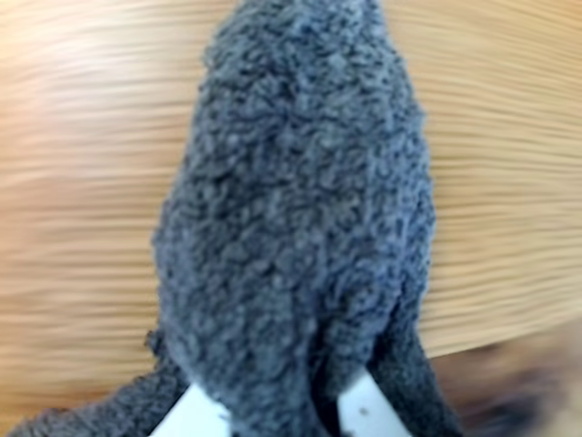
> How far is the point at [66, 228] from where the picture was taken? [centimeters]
approximately 8.6 cm
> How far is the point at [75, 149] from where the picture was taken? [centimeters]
approximately 8.5 cm
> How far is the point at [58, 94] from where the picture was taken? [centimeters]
approximately 8.3 cm
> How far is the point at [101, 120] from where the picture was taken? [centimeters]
approximately 8.6 cm
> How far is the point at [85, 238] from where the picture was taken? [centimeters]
approximately 8.8 cm
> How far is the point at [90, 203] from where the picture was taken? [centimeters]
approximately 8.7 cm
